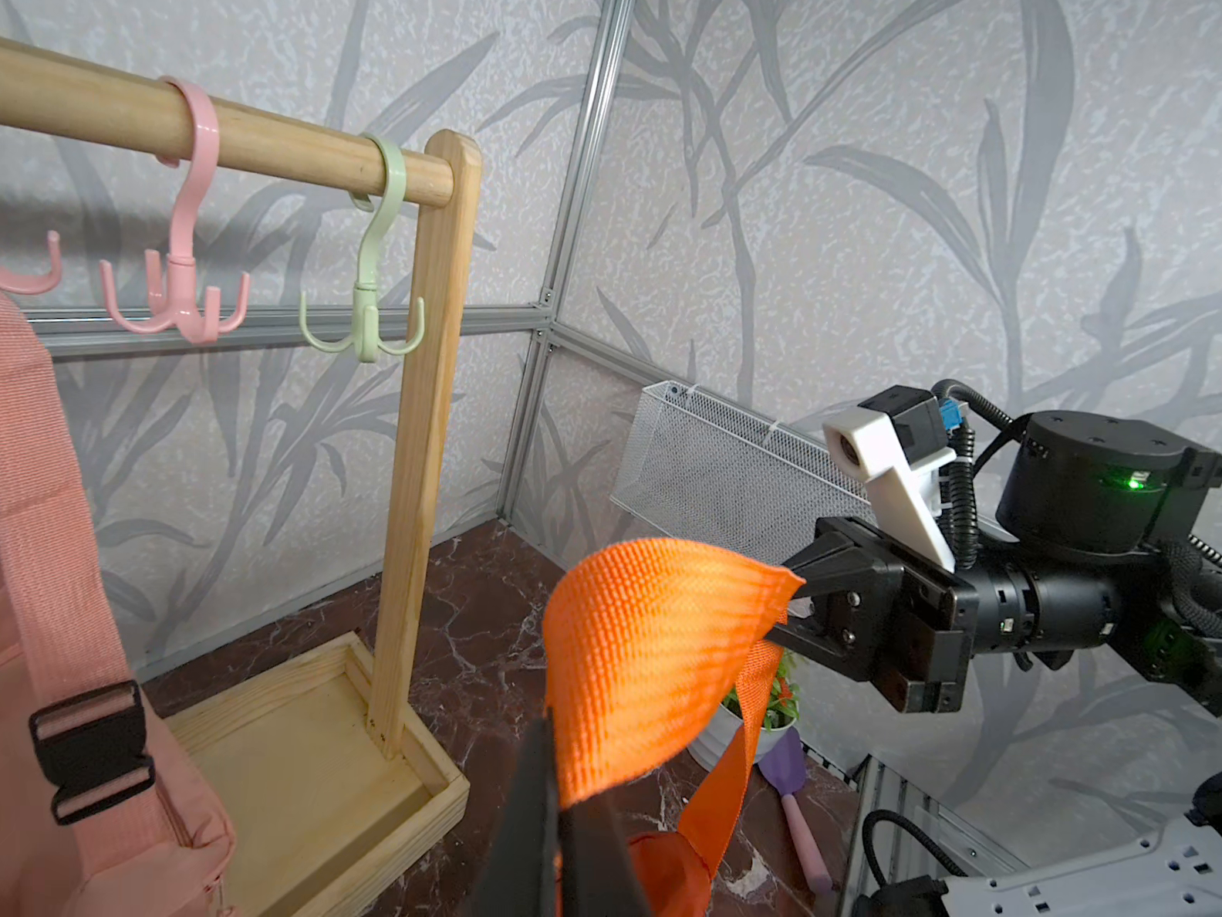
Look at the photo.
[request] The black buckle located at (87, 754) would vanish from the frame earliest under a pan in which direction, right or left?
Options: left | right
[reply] right
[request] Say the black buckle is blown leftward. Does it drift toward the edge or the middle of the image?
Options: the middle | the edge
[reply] the edge
